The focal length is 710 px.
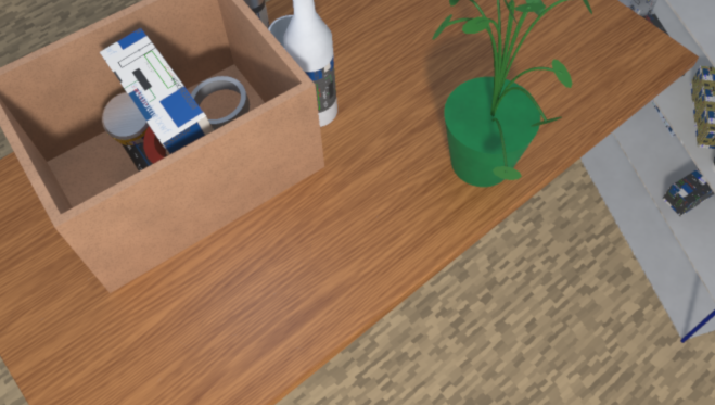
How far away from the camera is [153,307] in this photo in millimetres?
1094

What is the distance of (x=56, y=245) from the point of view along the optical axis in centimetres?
115.0

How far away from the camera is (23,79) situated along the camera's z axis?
1.074m

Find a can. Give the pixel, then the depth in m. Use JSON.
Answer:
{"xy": [124, 121], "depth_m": 1.154}

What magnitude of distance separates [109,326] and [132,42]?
43.1cm

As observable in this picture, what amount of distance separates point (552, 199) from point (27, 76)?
1583 millimetres

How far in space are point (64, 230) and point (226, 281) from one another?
268mm

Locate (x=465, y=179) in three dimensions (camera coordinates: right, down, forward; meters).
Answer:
(0.180, -0.038, 1.180)

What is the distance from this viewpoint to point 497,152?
3.482 feet

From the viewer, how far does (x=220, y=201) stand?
110.1 centimetres

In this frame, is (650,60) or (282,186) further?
(650,60)

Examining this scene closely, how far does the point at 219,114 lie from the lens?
1.270 metres

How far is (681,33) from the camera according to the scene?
1880 millimetres

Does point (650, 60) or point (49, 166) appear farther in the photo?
point (650, 60)

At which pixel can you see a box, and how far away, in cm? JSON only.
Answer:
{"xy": [156, 91], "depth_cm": 102.7}

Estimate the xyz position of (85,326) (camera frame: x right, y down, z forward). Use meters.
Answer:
(-0.413, 0.188, 1.082)

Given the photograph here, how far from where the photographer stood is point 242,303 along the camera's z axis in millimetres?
1094

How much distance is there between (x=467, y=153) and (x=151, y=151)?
490 millimetres

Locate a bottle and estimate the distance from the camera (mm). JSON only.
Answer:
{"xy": [313, 47], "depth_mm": 1086}
